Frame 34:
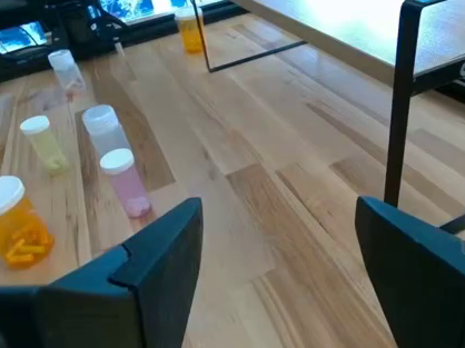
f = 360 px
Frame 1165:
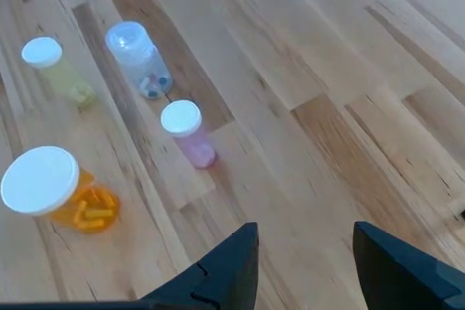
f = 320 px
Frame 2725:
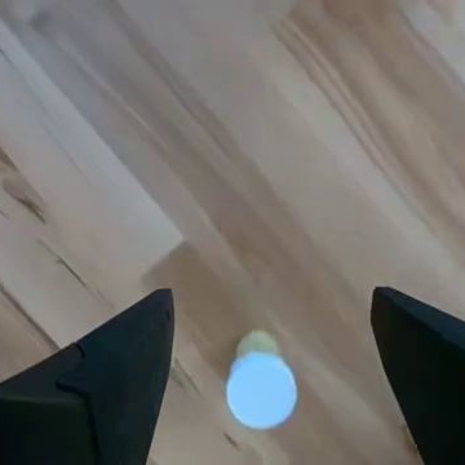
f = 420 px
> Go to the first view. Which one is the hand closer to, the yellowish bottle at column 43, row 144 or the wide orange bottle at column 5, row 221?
the wide orange bottle
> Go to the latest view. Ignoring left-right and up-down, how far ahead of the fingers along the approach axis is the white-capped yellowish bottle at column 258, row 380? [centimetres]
around 3.0 cm
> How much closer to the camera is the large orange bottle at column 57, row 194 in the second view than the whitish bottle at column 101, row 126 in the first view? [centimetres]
16.4 cm
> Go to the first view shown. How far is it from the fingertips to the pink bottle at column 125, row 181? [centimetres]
around 22.0 cm
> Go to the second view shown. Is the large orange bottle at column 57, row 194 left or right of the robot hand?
left
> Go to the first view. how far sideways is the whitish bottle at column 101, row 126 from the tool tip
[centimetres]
15.9 cm left
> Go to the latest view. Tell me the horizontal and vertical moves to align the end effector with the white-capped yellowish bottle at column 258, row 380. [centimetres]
0.3 cm left, then 4.9 cm down
